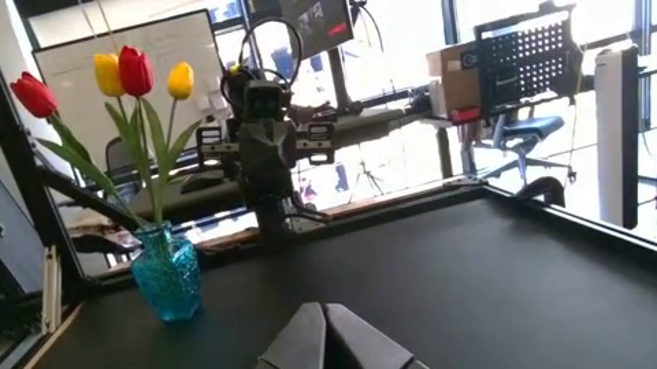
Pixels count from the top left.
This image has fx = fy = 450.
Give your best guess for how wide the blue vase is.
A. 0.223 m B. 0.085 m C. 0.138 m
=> B.
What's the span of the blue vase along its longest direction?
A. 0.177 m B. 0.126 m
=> B.
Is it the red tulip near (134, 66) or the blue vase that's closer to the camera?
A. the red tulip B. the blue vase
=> A.
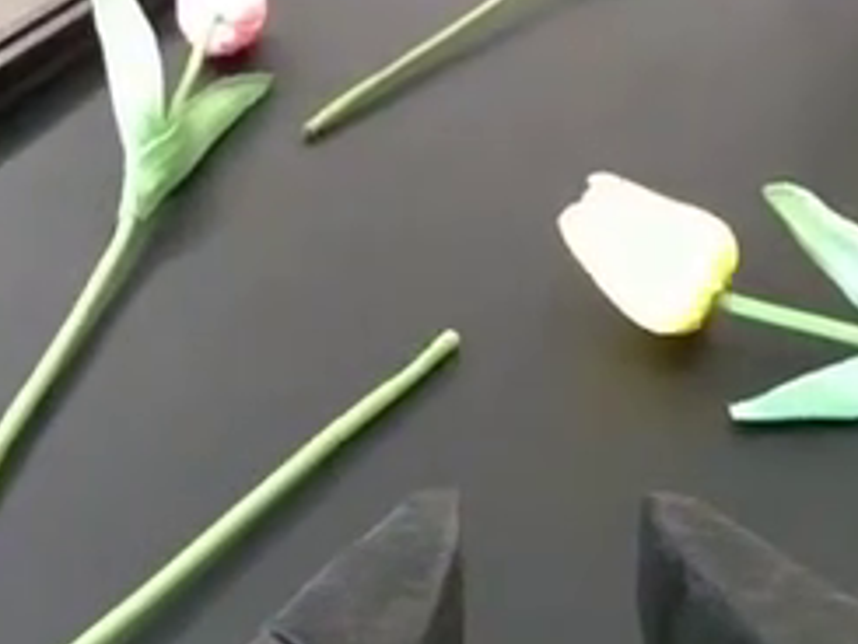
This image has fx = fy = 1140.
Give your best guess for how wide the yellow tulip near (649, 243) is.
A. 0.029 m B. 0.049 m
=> A.
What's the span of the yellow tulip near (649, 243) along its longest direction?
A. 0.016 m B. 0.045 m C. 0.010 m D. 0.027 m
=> B.
